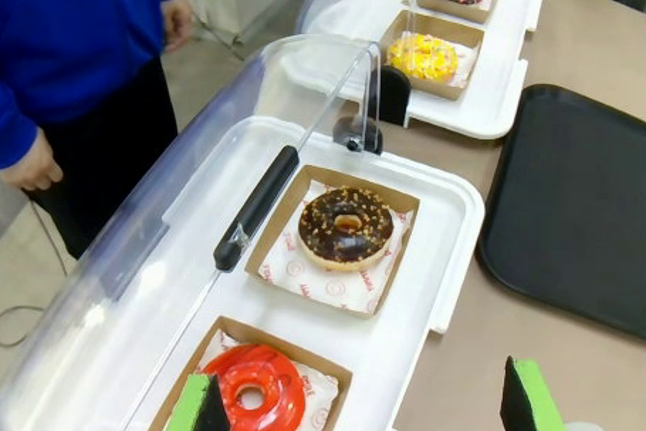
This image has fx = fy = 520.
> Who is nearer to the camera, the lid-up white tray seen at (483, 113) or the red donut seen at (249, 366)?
The red donut.
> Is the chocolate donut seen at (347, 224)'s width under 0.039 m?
No.
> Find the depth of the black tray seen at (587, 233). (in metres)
0.53 m.
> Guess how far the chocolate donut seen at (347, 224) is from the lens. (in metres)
0.51 m.
